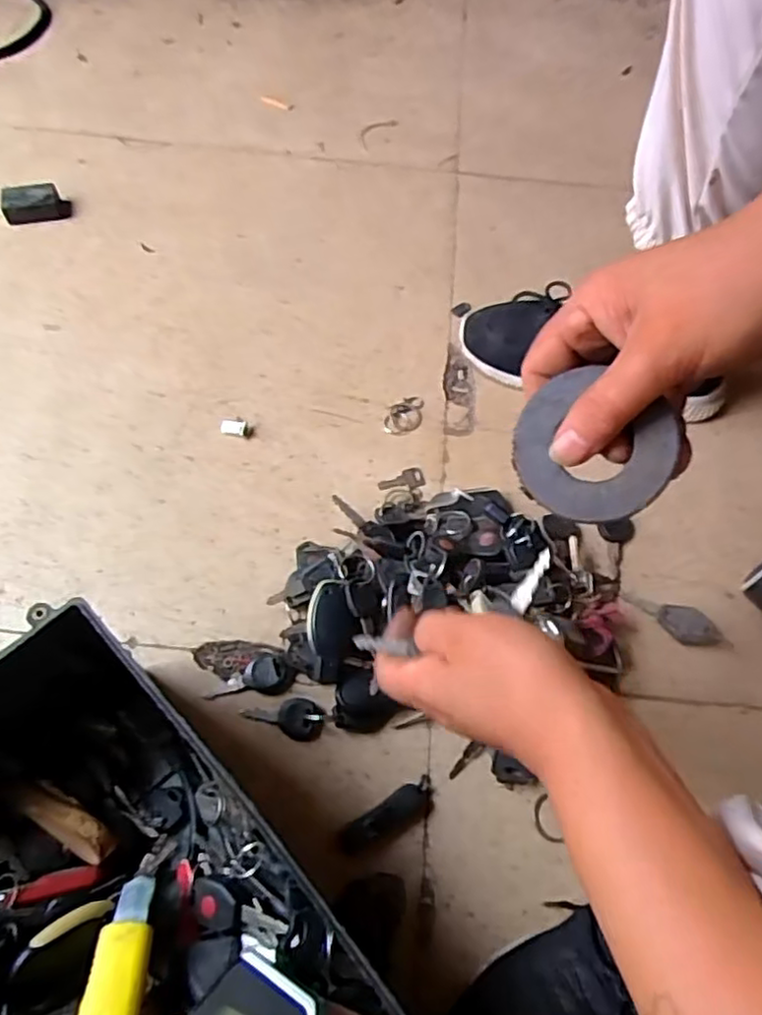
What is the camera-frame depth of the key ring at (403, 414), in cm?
61.2
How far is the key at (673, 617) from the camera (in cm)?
52.4
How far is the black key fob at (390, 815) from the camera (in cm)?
45.0
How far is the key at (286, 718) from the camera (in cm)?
48.3
